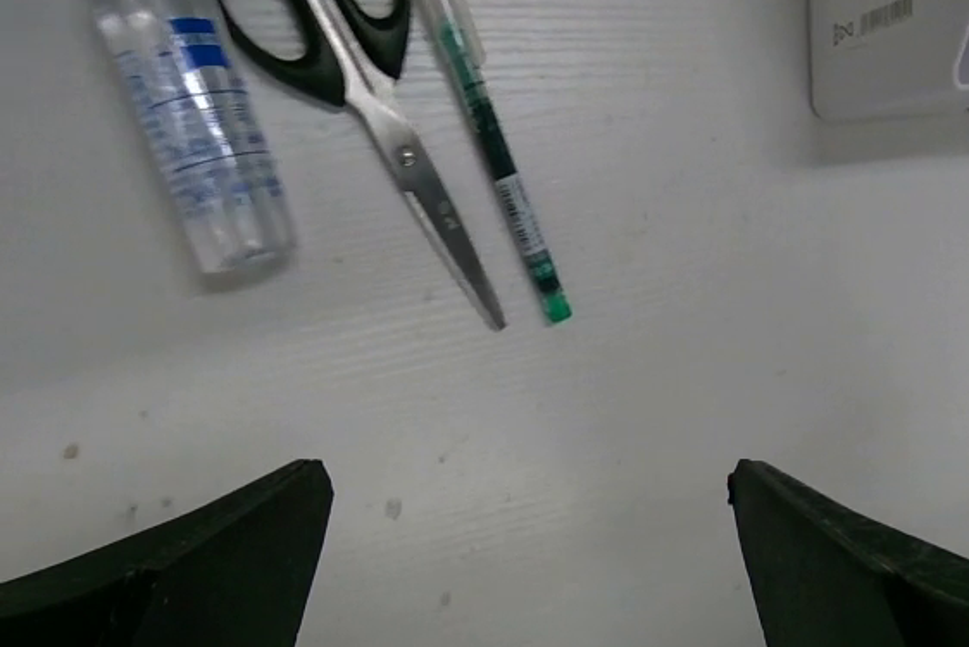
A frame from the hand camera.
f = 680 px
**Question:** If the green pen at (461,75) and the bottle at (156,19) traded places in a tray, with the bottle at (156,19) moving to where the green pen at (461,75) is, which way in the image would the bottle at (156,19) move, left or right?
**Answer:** right

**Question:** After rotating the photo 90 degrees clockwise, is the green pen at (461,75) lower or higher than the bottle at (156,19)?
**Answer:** lower

